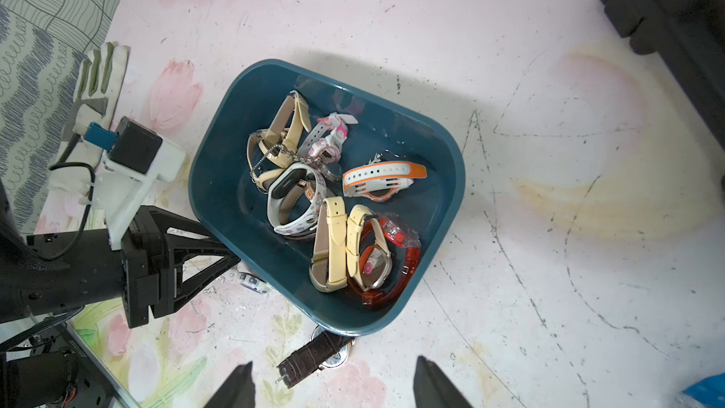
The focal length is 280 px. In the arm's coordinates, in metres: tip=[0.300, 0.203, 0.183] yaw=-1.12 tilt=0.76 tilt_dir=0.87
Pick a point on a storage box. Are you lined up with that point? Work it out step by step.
Storage box: at (220, 169)
Where the gripper would land, going straight down: (400, 321)
Gap right in the image ~ -0.185 m
Gap up in the image ~ 0.145 m
Image right, in the arm's axes = (cos(yaw), sin(yaw)) = (cos(-1.12), sin(-1.12)) = (0.436, -0.900)
Image up, in the arm's axes = (-sin(yaw), cos(yaw)) = (0.900, 0.436)
Move = gap right * image right + gap up * image up = -0.185 * (0.436, -0.900) + 0.145 * (0.900, 0.436) = (0.050, 0.230) m
Goal = tip + move = (0.300, 0.203) + (0.050, 0.230) = (0.350, 0.433) m
Length of the move = sqrt(0.050**2 + 0.230**2) = 0.235 m
Lined up (within 0.02 m)? 0.235 >= 0.02, so no
